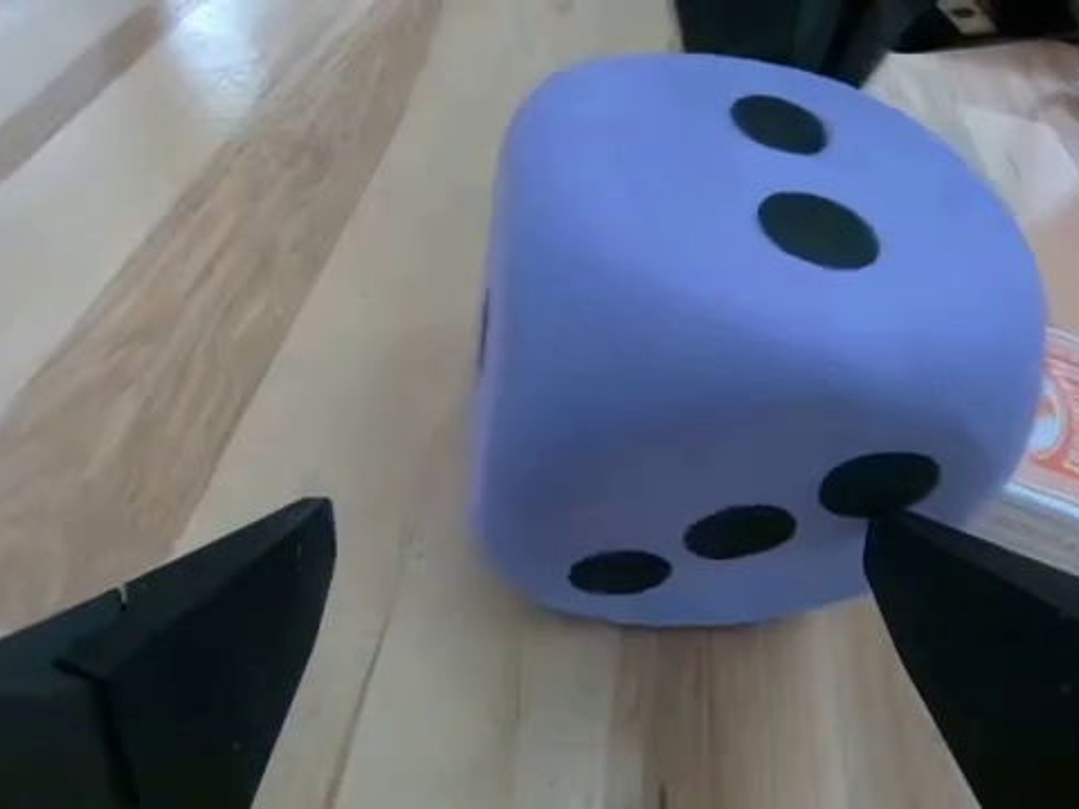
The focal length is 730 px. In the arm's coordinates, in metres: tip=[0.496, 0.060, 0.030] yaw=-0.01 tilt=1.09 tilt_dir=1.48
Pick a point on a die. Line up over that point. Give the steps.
Die: pixel (763, 324)
Spot straight below the gripper: (605, 531)
Offset right in the image ≈ 0.011 m
Offset up in the image ≈ 0.007 m
Image right, in the arm's axes = (cos(yaw), sin(yaw)) = (cos(-0.01), sin(-0.01)) = (1.000, -0.010)
Image up, in the arm's axes = (-sin(yaw), cos(yaw)) = (0.010, 1.000)
Move = offset right × image right + offset up × image up = 0.011 × (1.000, -0.010) + 0.007 × (0.010, 1.000) = (0.011, 0.007) m
Target = tip + move = (0.496, 0.060) + (0.011, 0.007) = (0.507, 0.067) m
Length of the move = √(0.011² + 0.007²) = 0.013 m
Lined up already (within 0.02 m)? 0.013 < 0.02, so yes
